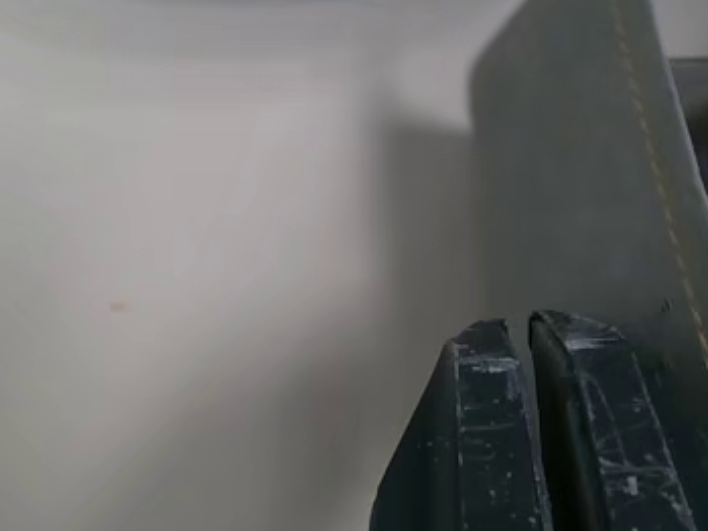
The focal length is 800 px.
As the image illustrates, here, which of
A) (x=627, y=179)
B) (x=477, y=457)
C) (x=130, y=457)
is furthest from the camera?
(x=130, y=457)

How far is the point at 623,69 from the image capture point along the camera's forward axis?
105mm

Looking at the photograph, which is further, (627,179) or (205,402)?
(205,402)

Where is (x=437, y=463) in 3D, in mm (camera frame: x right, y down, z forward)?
(7, 17, 69)

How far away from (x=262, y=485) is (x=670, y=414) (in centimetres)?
8.5

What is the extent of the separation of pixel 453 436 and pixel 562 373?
0.015m

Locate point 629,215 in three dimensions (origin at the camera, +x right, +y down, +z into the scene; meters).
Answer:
(0.036, -0.006, 0.101)

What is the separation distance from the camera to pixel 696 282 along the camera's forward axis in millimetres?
87

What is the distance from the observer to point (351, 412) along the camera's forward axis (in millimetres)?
144

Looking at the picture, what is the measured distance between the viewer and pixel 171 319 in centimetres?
15.4

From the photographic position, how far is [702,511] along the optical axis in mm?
62

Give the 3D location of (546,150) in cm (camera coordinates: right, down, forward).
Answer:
(3.0, -1.8, 12.3)

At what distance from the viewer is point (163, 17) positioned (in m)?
0.188

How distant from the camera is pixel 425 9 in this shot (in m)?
0.188

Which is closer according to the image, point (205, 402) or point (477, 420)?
point (477, 420)

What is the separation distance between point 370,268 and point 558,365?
3.09 inches

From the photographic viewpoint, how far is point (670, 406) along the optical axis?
2.83 inches

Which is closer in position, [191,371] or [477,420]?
[477,420]

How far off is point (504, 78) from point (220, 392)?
0.076 metres

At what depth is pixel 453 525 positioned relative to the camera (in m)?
0.063

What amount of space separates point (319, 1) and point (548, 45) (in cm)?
8.0

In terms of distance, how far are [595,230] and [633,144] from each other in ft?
0.042

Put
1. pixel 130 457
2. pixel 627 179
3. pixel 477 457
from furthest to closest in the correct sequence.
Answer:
pixel 130 457, pixel 627 179, pixel 477 457
